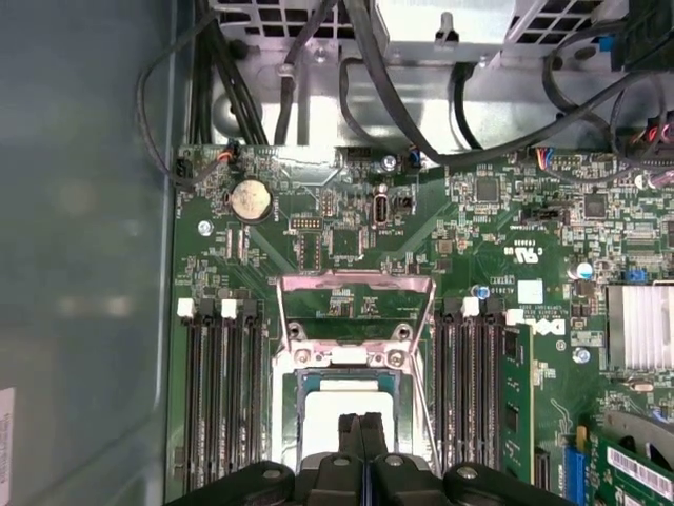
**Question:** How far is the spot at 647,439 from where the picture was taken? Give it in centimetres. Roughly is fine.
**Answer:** Roughly 17 cm.

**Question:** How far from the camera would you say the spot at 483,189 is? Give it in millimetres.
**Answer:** Roughly 221 mm.

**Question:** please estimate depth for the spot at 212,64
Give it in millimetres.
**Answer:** Roughly 236 mm.

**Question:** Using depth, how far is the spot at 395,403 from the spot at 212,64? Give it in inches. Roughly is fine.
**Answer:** Roughly 8 in.

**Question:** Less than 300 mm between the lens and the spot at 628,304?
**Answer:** Yep.

